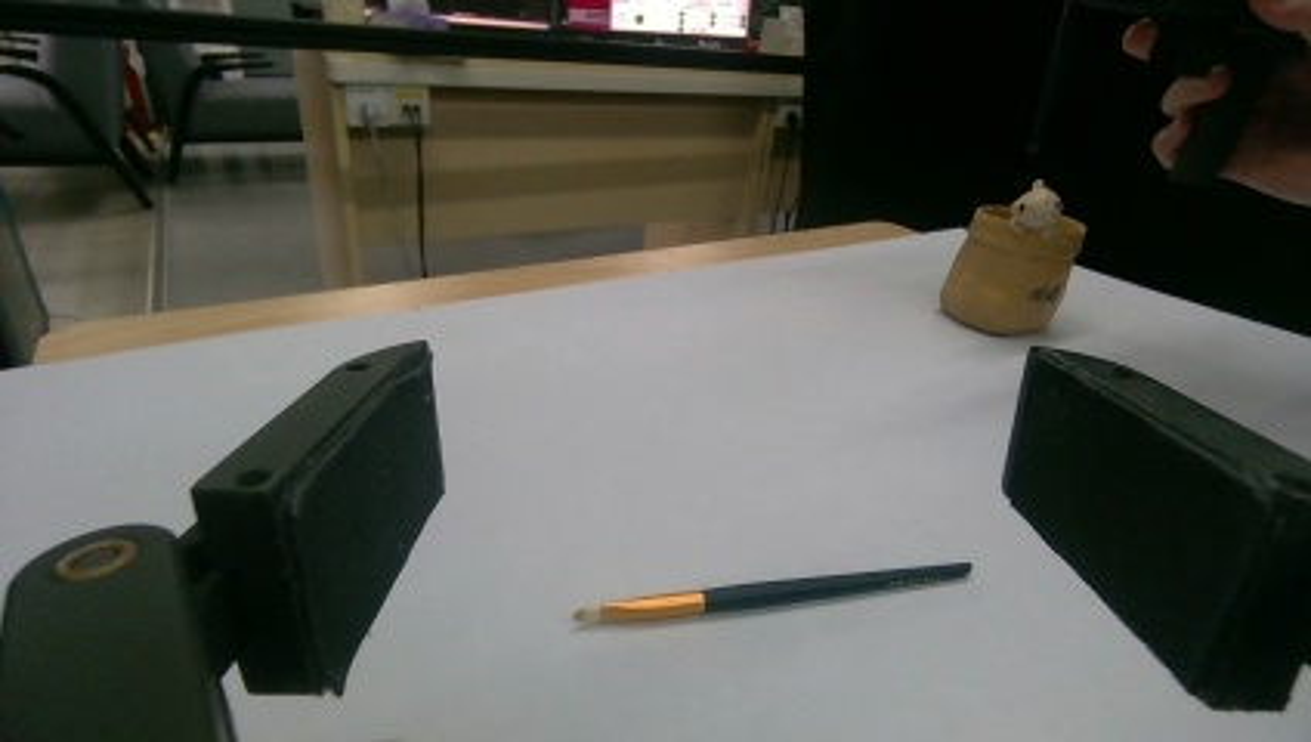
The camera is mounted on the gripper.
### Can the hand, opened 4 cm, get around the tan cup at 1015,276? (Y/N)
N

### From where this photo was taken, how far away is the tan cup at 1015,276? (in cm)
45.7 cm

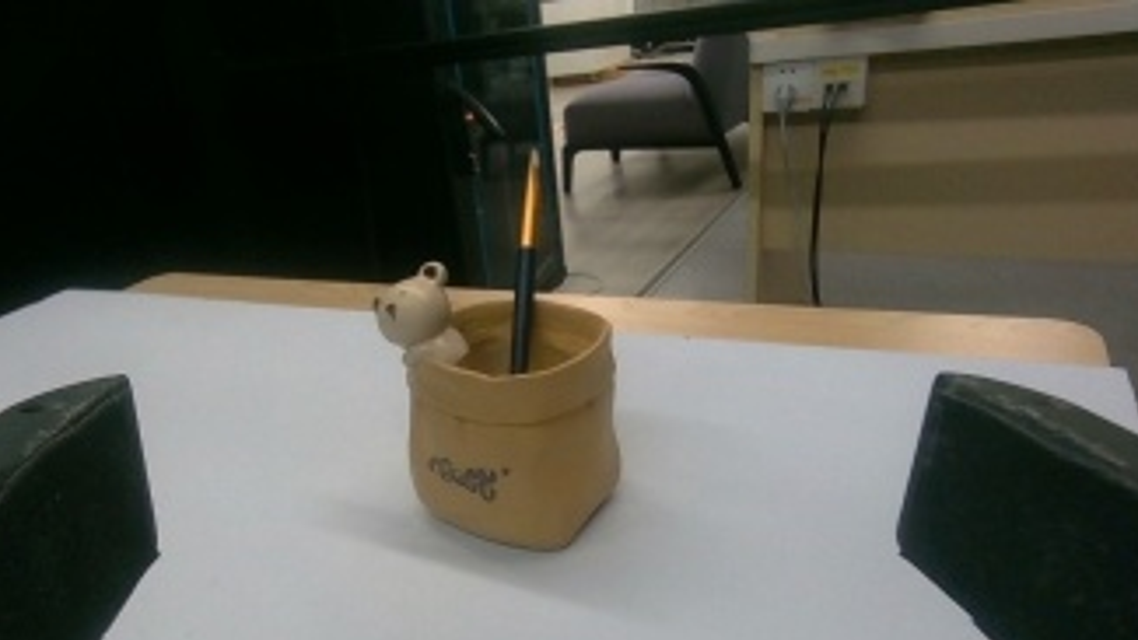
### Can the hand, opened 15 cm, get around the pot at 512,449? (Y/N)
Y

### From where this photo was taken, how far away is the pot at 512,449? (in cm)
27.0 cm

